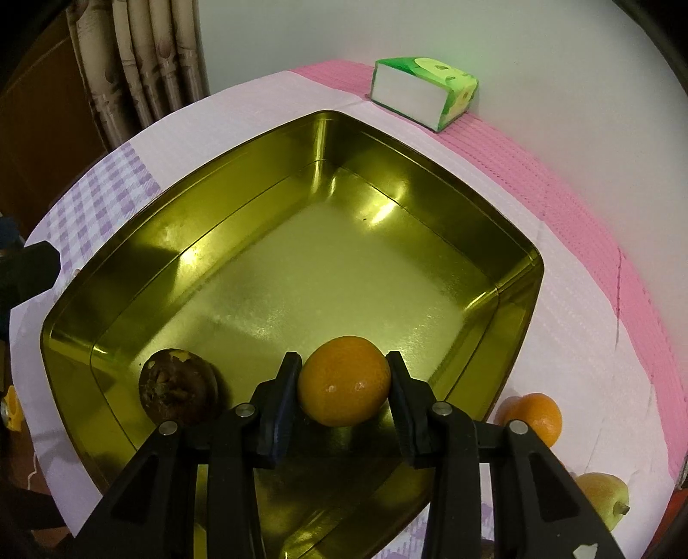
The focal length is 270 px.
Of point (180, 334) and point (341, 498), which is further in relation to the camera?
point (180, 334)

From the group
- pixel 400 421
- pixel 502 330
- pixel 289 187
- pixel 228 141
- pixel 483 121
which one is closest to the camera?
pixel 400 421

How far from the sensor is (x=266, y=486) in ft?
0.33

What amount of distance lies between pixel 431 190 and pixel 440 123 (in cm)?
15.6

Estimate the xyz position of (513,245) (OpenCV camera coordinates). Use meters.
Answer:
(0.100, -0.027, 0.129)

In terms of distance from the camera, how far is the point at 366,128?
0.477 feet

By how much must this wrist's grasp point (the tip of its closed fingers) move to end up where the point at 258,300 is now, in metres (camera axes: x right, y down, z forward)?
(-0.047, -0.032, 0.010)

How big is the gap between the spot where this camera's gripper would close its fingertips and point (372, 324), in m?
0.03

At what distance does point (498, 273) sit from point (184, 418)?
0.19 metres

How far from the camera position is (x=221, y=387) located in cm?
11.8

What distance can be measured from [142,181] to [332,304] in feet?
0.66

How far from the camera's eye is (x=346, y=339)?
4.05 inches

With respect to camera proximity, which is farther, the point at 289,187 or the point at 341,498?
the point at 289,187

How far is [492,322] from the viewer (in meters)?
0.14

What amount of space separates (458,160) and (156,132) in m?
0.33

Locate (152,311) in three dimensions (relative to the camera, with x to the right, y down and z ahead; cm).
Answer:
(-11.1, 1.2, 12.7)

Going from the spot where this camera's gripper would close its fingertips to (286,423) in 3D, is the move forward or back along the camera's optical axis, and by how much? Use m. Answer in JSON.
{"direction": "back", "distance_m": 0.051}

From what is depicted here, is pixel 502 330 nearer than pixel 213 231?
Yes

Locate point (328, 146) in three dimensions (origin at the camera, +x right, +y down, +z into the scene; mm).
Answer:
(-10, -107, 173)

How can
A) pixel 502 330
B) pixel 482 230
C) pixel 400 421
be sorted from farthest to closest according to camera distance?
pixel 482 230, pixel 502 330, pixel 400 421

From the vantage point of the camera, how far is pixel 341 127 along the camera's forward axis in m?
0.15

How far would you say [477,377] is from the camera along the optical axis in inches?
4.35

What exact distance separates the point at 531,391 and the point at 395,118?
11.25 inches

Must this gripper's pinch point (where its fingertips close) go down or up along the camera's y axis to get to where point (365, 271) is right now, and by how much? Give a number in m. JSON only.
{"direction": "up", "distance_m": 0.048}

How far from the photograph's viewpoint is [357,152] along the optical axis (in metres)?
0.17

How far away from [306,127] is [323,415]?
166 mm

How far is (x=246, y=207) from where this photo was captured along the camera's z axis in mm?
162
